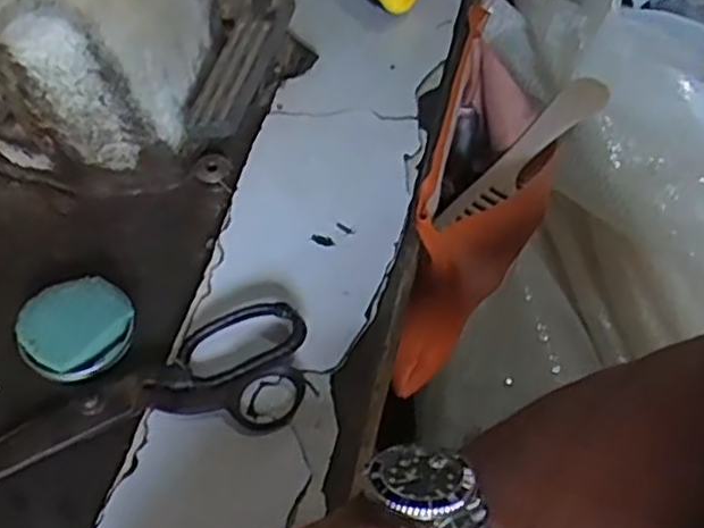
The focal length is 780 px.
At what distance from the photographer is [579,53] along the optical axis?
110.2cm

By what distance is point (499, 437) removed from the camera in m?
0.318

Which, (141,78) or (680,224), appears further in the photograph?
(680,224)

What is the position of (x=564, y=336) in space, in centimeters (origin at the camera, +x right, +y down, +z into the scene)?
(26.2, 8.9, 94.5)

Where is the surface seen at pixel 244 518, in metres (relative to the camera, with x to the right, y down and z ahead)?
(-0.047, 0.111, 0.338)

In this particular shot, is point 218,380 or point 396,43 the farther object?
point 396,43

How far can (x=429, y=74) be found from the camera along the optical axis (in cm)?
49.1

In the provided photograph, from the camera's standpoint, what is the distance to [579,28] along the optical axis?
3.615ft

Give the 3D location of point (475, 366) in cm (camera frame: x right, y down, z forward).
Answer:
(14.9, 12.4, 93.0)

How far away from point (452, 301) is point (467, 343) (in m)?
0.423

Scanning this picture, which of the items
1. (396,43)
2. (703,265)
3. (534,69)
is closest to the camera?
(396,43)

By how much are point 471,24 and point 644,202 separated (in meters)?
0.494

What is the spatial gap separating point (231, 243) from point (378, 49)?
6.68 inches

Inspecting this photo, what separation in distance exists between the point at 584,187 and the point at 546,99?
0.220 metres

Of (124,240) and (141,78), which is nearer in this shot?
(141,78)

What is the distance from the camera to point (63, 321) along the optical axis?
386 mm

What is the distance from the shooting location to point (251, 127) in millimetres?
481

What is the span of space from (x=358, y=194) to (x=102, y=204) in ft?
0.477

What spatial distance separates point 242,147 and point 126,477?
20.6 centimetres

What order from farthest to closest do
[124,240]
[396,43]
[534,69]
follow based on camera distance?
[534,69] > [396,43] > [124,240]

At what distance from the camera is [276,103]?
480 millimetres

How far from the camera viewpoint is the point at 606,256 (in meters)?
0.978

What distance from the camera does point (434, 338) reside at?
537 millimetres
